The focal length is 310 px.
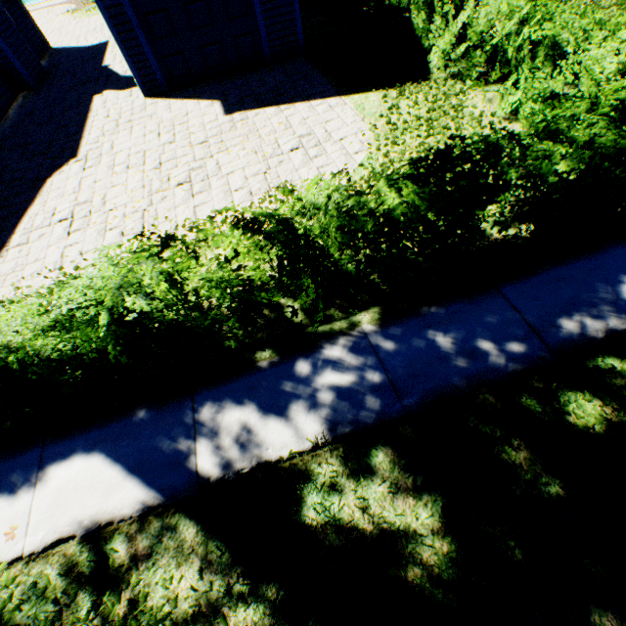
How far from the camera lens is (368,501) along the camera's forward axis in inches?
113

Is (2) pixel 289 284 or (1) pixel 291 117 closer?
(2) pixel 289 284

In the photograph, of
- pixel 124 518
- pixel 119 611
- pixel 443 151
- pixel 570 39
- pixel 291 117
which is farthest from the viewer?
pixel 291 117

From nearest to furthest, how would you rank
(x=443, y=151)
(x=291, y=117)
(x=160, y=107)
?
(x=443, y=151) < (x=291, y=117) < (x=160, y=107)

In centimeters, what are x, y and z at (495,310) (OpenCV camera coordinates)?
(222, -3, 381)

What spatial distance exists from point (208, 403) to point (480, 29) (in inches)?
335

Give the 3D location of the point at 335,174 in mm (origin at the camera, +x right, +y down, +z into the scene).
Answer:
(242, -1521, 3439)

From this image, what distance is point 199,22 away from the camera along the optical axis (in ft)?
28.9

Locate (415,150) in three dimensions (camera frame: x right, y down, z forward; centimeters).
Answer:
(200, -319, 613)

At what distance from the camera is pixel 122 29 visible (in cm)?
843

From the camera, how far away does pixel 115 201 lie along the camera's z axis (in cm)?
658

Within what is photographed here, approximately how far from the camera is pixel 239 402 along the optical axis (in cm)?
360

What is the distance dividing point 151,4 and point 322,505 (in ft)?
39.7

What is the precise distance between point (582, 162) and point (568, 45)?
362 centimetres

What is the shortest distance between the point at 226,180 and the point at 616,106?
598cm

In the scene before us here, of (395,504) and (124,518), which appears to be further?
(124,518)

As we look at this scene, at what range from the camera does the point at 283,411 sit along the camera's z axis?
3473 millimetres

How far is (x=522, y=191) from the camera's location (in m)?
4.63

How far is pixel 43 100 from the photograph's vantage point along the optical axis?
10945 millimetres

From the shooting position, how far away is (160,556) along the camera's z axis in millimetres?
2865

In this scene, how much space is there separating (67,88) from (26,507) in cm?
1423

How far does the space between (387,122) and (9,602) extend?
29.2 ft
